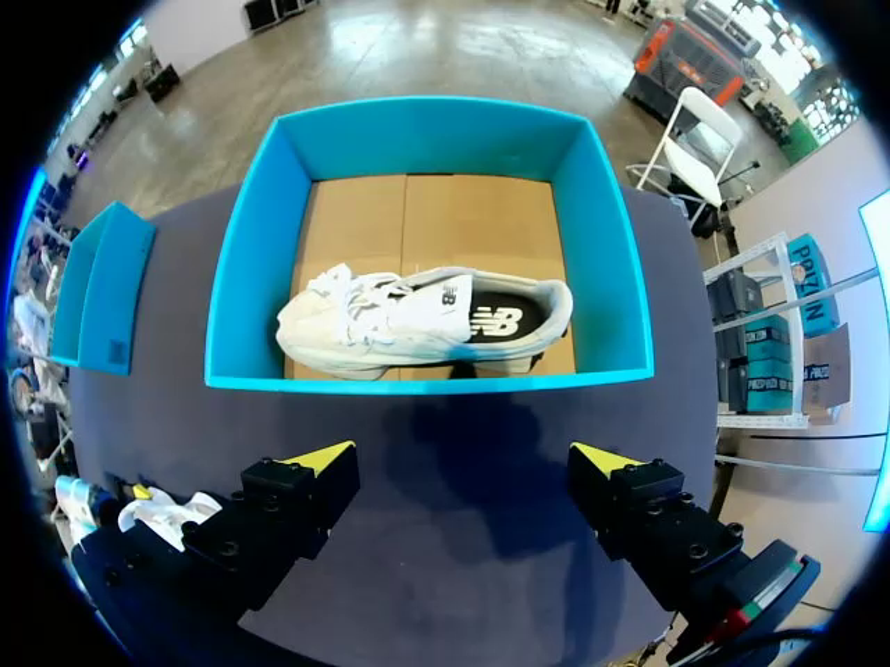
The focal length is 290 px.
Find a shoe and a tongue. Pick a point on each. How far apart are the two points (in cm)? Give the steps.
Shoe: pixel (353, 327), depth ≈ 23.5 cm
Tongue: pixel (434, 309), depth ≈ 21.7 cm
Gap across the image ≈ 7.2 cm
Depth gap = 23.5 - 21.7 = 1.8 cm
Straight-line distance = sqrt(gap across the image^2 + depth gap^2) = sqrt(7.2^2 + 1.8^2) = 7.4 cm
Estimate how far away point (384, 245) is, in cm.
33.9
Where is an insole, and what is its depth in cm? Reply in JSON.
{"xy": [502, 318], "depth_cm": 28.8}
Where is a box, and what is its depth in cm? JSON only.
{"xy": [397, 135], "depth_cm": 28.1}
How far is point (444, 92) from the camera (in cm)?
138.4
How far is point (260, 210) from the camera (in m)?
0.229
